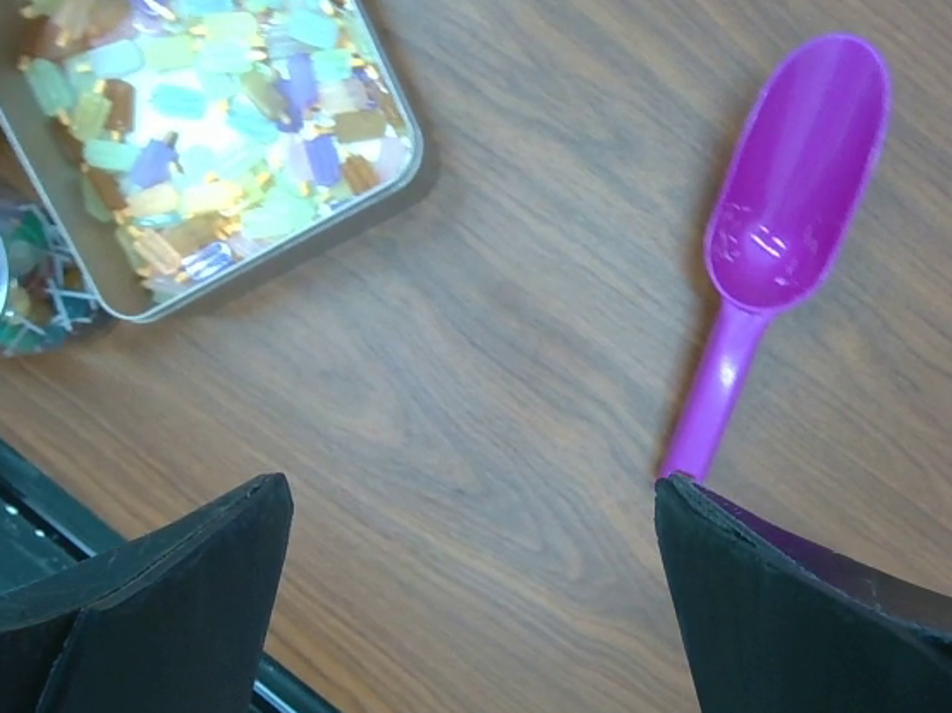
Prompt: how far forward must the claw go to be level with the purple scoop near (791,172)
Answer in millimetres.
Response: The purple scoop near (791,172) is 207 mm ahead.

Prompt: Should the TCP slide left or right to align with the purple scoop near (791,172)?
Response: I'm going with right.

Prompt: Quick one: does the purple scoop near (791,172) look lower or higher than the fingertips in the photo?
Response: The purple scoop near (791,172) is higher in the photo.

